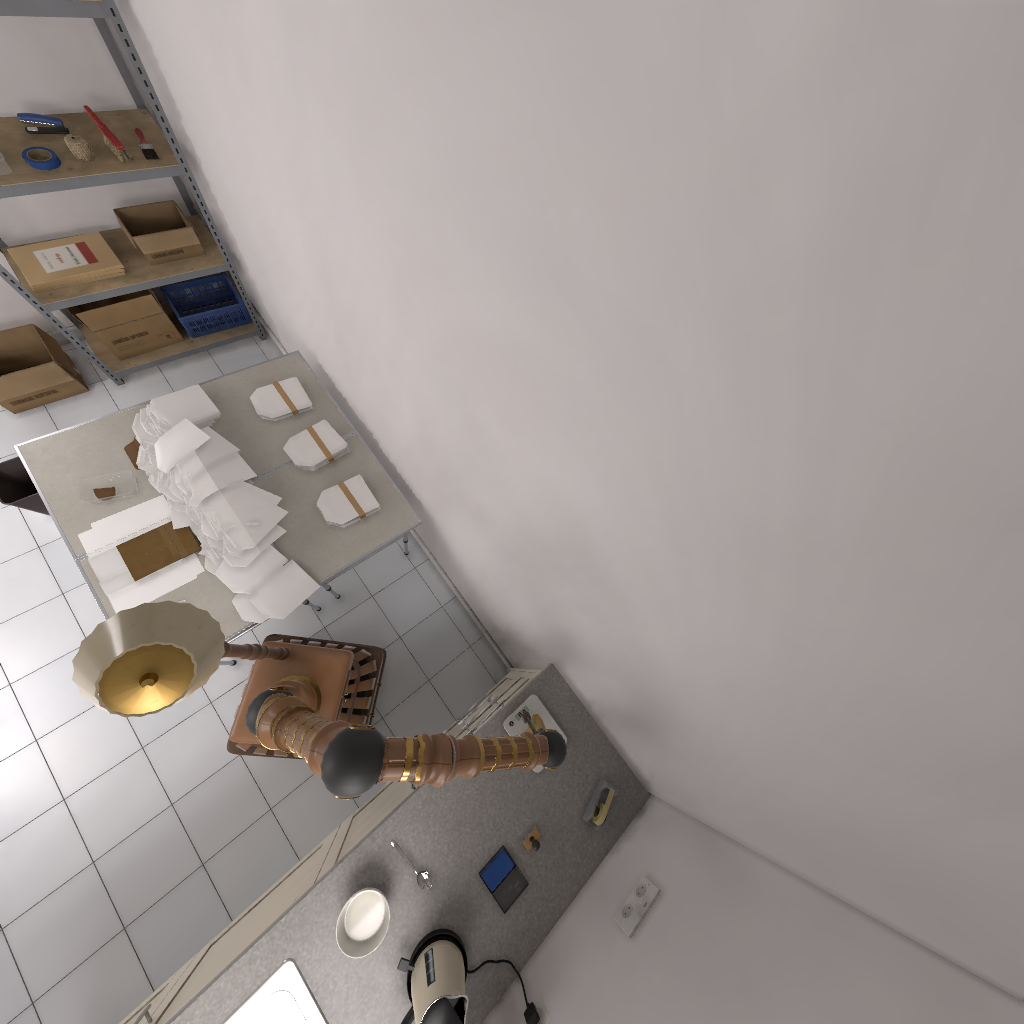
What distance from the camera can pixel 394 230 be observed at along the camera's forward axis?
0.81 m

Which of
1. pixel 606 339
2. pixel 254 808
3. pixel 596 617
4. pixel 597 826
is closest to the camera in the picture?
pixel 606 339

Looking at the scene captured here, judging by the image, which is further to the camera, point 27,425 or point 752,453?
point 27,425

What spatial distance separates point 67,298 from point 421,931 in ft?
10.71

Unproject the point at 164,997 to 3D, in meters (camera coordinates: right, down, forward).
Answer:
(-1.240, 1.732, 1.327)

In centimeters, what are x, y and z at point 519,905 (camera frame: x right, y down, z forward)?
(2.5, 131.7, 124.5)

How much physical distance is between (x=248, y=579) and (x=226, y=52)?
64.72 inches

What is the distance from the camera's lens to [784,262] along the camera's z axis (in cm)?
34.3

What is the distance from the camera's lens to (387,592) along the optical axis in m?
2.36

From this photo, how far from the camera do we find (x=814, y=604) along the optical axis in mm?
499

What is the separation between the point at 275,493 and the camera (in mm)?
1741

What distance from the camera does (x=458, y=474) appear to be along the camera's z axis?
128.7cm

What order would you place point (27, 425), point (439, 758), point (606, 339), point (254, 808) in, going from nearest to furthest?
point (606, 339)
point (439, 758)
point (254, 808)
point (27, 425)

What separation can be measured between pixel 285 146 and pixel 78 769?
272.6 centimetres

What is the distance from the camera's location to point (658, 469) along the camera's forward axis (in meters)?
0.59

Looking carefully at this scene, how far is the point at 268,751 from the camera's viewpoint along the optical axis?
1.65 meters

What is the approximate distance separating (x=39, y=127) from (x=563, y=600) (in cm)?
309.6

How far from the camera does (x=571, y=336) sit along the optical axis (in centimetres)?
58.3

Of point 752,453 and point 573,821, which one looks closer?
point 752,453

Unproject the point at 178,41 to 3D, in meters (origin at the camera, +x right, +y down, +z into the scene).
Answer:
(-1.085, -1.531, 1.210)

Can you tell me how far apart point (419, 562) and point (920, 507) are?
2371 mm

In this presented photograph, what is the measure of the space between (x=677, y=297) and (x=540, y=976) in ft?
5.91

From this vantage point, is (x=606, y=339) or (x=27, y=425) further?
(x=27, y=425)
